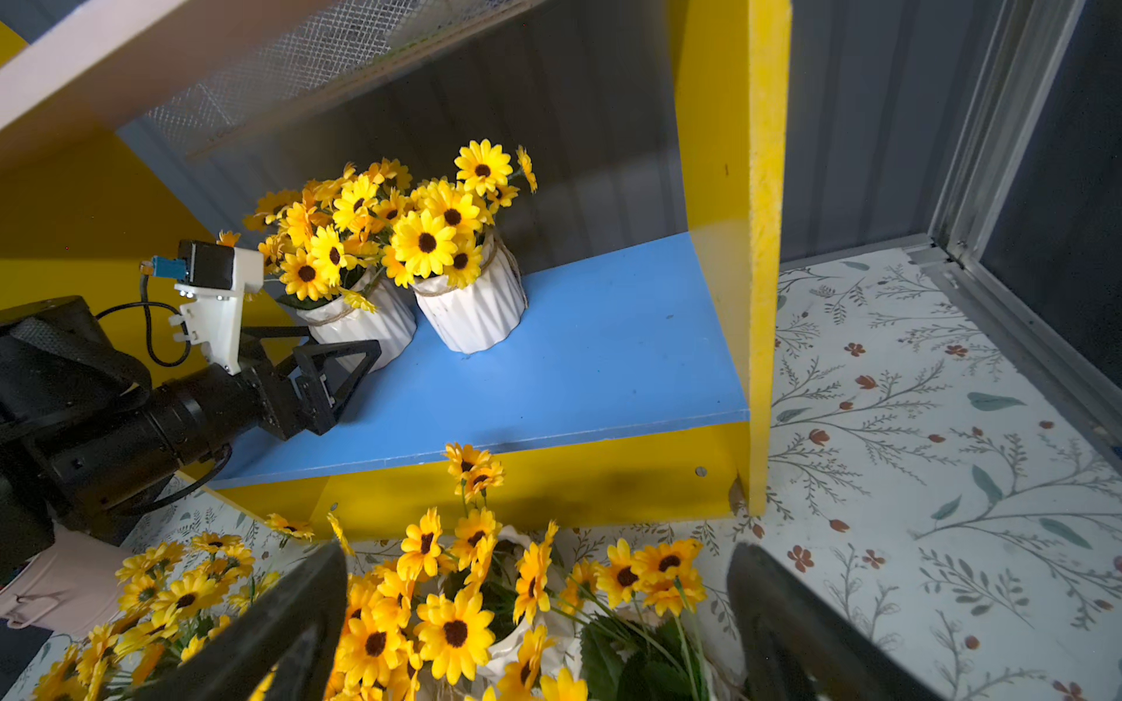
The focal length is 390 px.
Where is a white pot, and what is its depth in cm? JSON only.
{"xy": [473, 315], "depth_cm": 34.1}
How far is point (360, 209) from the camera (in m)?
0.271
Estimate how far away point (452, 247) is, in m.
0.259
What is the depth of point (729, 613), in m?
0.297
